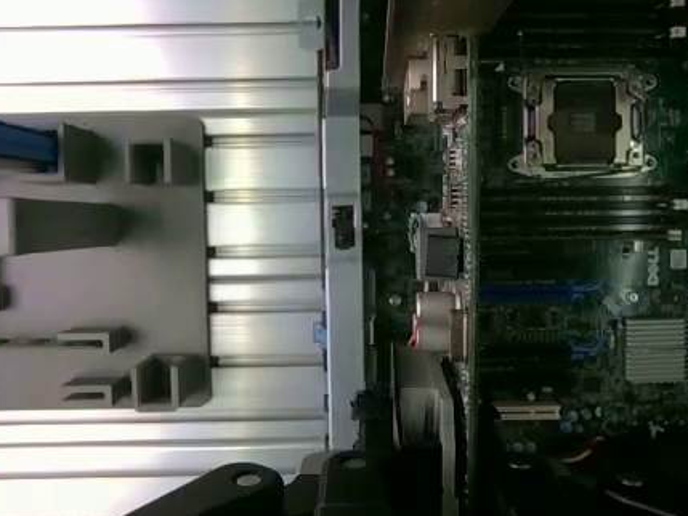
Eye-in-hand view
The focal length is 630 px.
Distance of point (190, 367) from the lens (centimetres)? 44.9 cm
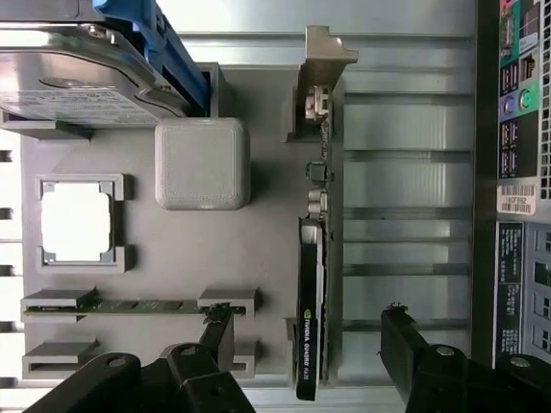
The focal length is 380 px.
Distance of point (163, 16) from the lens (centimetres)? 13.8 cm
